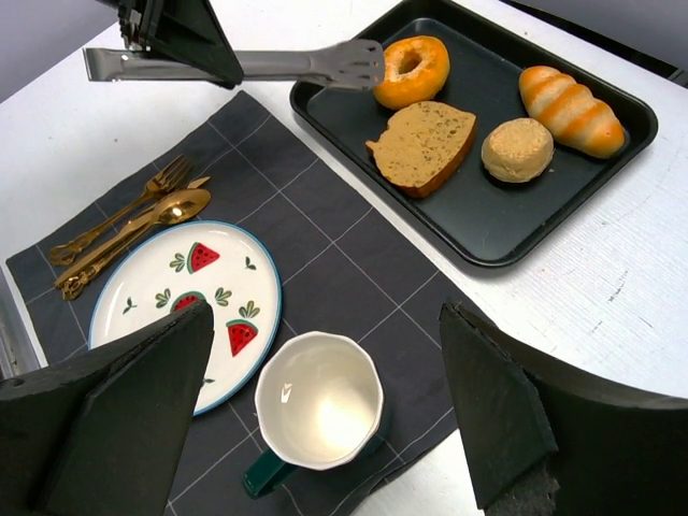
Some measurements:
<question>The orange doughnut at column 409, row 67 further away than the mug at column 320, row 403?</question>
<answer>Yes.</answer>
<question>Say the depth of point column 430, row 395. Round it.</question>
<answer>0.35m.</answer>
<question>Is the distance from the camera to point column 426, row 231 greater than the distance to point column 429, row 414?</question>
<answer>Yes.</answer>
<question>Is the distance from the camera to point column 144, row 114 smaller than the distance from the camera to point column 44, row 325?</question>
<answer>No.</answer>
<question>Please report the distance between the lens and point column 395, row 117. Round it.</question>
<answer>0.46m.</answer>
